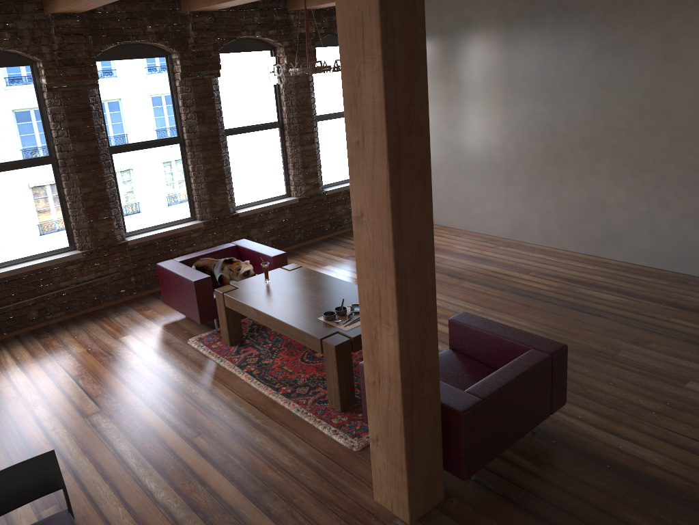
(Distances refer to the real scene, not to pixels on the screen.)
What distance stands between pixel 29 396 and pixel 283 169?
440 centimetres

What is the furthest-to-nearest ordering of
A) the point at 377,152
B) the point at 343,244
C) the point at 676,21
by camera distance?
the point at 343,244 > the point at 676,21 > the point at 377,152

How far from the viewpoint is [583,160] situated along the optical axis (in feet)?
23.2

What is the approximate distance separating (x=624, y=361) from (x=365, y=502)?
2526mm

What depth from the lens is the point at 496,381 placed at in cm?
356

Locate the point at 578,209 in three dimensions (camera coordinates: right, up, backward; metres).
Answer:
(2.75, 0.30, -7.25)

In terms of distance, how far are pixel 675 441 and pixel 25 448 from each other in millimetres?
4416

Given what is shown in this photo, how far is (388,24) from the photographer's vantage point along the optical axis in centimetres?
263

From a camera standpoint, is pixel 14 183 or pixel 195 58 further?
pixel 195 58

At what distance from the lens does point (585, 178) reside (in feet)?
23.3

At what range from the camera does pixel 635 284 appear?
630 centimetres

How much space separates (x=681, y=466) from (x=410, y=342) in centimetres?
195

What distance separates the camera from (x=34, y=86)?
6.22 m

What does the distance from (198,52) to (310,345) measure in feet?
13.5

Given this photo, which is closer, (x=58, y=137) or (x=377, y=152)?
(x=377, y=152)

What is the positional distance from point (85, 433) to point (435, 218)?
5.90m

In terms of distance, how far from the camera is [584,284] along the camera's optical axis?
21.0ft

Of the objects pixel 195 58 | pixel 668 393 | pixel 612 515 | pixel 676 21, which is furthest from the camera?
pixel 195 58

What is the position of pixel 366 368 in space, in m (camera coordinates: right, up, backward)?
(0.09, -0.72, -3.28)

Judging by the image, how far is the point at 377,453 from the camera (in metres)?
3.40

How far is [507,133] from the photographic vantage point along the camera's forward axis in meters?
7.75

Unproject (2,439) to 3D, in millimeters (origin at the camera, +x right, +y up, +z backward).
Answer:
(-2552, -1508, -4446)

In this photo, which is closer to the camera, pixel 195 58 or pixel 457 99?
pixel 195 58
